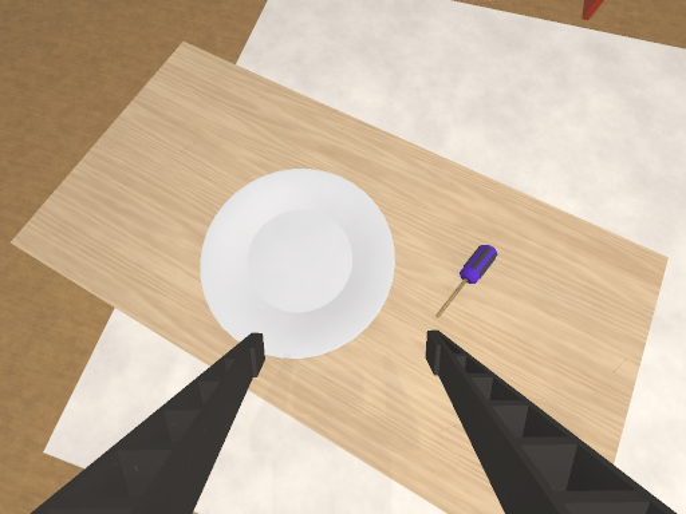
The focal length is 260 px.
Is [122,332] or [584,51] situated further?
[584,51]

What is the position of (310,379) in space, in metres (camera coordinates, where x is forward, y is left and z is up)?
(0.262, 0.033, -0.121)

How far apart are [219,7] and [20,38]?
121.0 cm

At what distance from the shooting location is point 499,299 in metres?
0.28

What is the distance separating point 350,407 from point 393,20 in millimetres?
496

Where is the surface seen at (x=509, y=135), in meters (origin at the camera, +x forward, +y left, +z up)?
(0.326, -0.206, 0.150)

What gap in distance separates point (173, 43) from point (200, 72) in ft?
5.94

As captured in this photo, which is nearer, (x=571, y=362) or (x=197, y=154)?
(x=571, y=362)

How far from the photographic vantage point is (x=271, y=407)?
258 mm

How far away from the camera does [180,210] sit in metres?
0.31

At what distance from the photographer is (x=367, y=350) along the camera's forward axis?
0.880 ft

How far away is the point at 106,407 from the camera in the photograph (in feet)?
0.85

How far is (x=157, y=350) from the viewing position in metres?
0.27

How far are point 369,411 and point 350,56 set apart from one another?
0.43 meters

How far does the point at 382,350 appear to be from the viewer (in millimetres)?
268

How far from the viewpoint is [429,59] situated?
35.5 cm

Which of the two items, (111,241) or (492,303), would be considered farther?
(111,241)

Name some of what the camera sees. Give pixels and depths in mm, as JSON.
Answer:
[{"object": "plate", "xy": [298, 263], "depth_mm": 286}, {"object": "screwdriver", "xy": [473, 269], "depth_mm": 267}]
